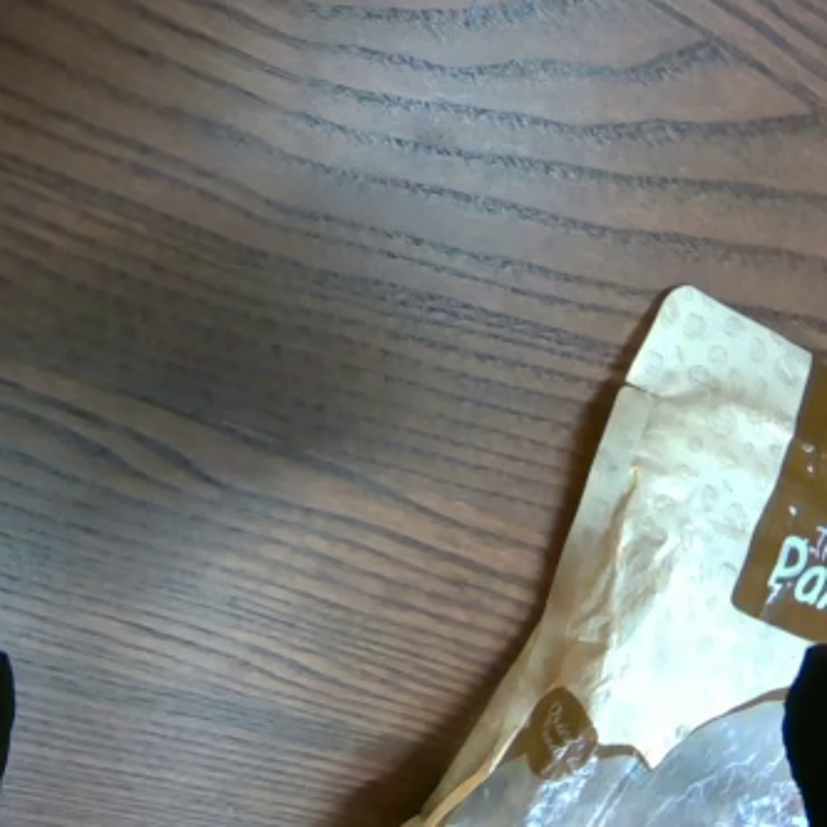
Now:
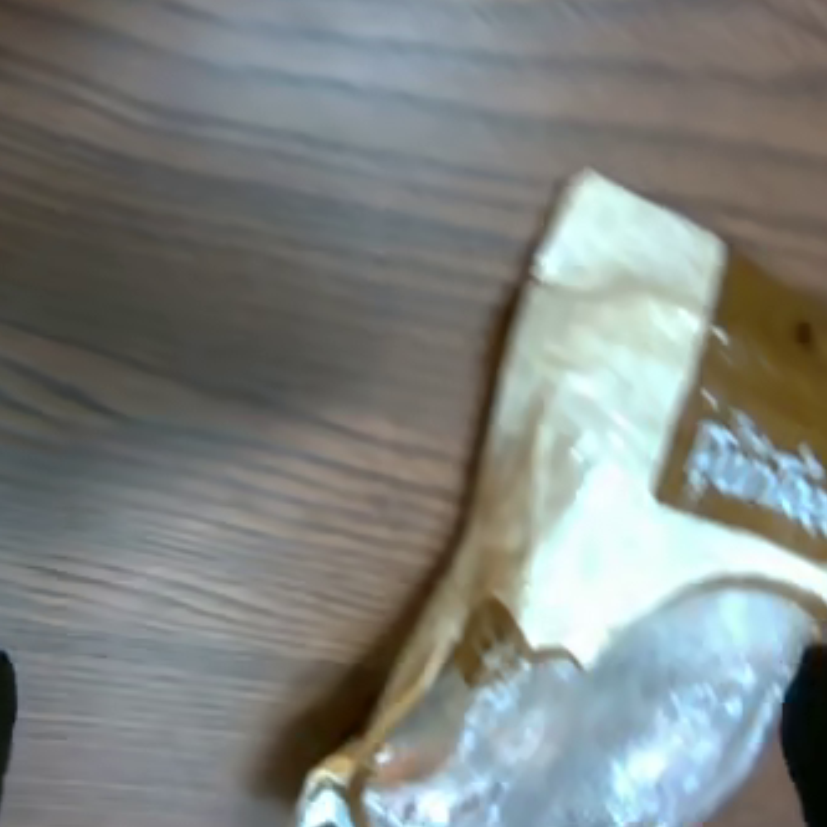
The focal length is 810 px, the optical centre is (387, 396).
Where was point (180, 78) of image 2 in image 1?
[310, 181]
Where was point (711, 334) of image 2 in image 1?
[796, 445]
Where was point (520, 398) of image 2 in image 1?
[604, 495]
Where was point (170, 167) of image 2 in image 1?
[293, 261]
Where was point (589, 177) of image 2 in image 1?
[684, 289]
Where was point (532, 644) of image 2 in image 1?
[601, 739]
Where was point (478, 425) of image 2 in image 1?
[562, 519]
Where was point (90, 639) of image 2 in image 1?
[170, 696]
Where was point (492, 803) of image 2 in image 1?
out of view
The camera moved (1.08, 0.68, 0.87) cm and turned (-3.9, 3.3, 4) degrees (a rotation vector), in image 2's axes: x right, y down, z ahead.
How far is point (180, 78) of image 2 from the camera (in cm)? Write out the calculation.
Match in image 1: (310, 181)
Lens distortion: small
Corrected for the turn = (310, 181) rotated by (3.9, -3.3, -4) degrees = (243, 127)
Disparity in x = 243 - 180 = 63 px
Pixels from centre = 243 - 387 = -144 px
Depth = (focal length · move right - pixels from centre · move ahead) / disparity = (810 · 1.08 - (-144) · 0.87) / 63 = (874.8 - (-125.28)) / 63 = 1000.08 / 63 = 15.9 cm
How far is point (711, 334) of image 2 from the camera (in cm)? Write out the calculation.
Match in image 1: (796, 445)
Lens distortion: small
Corrected for the turn = (796, 445) rotated by (3.9, -3.3, -4) degrees = (739, 363)
Disparity in y = 363 - 334 = 29 px
Pixels from centre = 363 - 396 = -33 px
Depth = (focal length · move down - pixels from centre · move ahead) / disparity = (810 · 0.68 - (-33) · 0.87) / 29 = (550.8 - (-28.71)) / 29 = 579.51 / 29 = 20.0 cm
